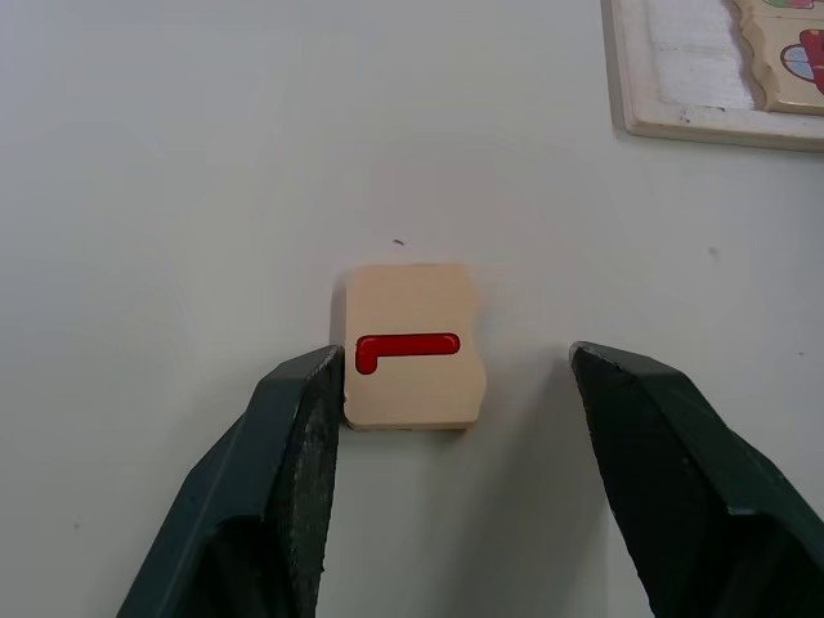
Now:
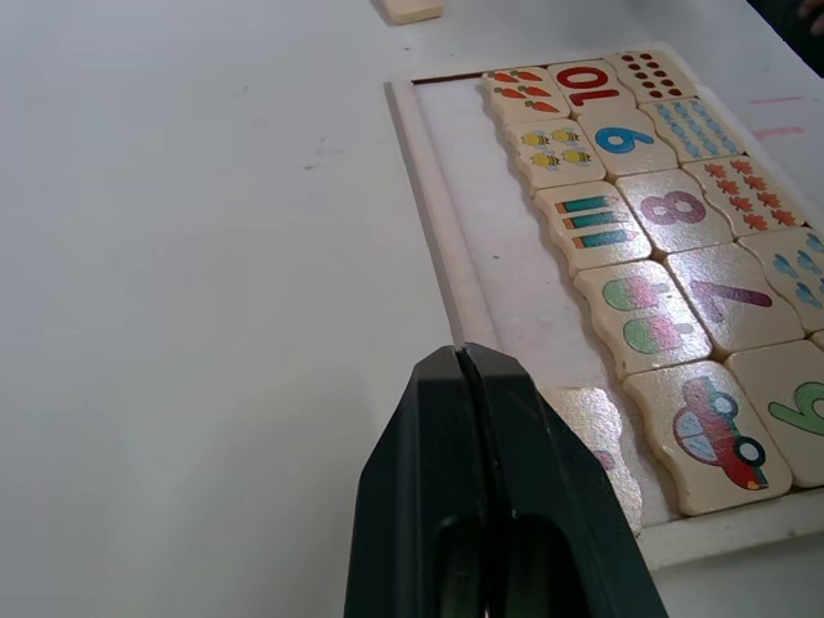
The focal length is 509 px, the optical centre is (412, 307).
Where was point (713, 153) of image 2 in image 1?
out of view
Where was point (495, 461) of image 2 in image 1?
on the gripper
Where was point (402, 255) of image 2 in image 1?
out of view
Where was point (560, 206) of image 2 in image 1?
out of view
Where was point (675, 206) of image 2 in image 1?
out of view
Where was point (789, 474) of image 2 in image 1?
out of view
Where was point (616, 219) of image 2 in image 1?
out of view
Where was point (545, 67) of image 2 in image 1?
out of view
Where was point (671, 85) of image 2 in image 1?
out of view
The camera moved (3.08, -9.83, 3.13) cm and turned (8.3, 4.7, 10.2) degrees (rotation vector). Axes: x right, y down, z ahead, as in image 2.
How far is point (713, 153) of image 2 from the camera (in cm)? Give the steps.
Same point in image 1: out of view, so can't triangulate
Depth by eye ≈ 18.8 cm
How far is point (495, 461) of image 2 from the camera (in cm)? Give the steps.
Same point in image 1: it moves with the camera, so can't triangulate
Depth by eye ≈ 6.6 cm
